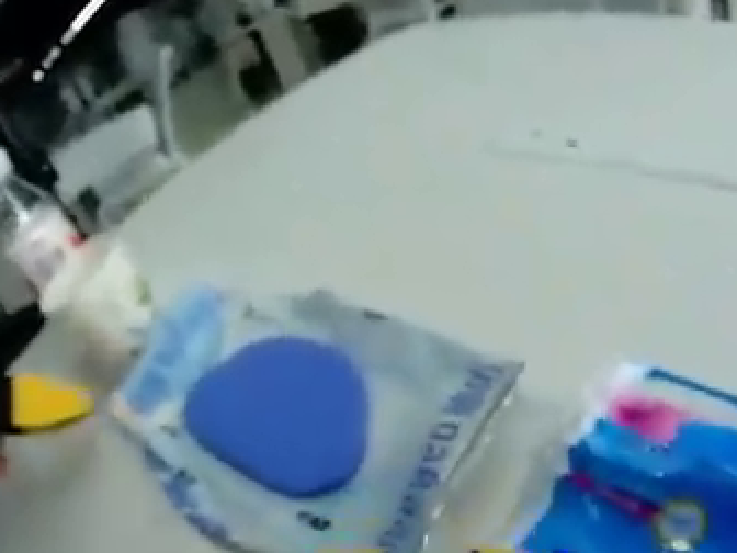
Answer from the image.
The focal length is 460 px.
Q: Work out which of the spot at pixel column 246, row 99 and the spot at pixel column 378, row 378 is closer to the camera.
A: spot at pixel column 378, row 378
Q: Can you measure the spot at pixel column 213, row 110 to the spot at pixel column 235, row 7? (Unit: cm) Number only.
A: 103
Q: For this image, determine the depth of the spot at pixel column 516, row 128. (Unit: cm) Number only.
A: 36
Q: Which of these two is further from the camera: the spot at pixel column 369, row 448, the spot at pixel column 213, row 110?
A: spot at pixel column 213, row 110
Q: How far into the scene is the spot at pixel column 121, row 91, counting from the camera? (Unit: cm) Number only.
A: 392
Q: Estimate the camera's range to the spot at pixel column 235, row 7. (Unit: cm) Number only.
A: 372
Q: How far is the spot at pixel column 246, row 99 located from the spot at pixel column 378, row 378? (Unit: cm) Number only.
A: 446
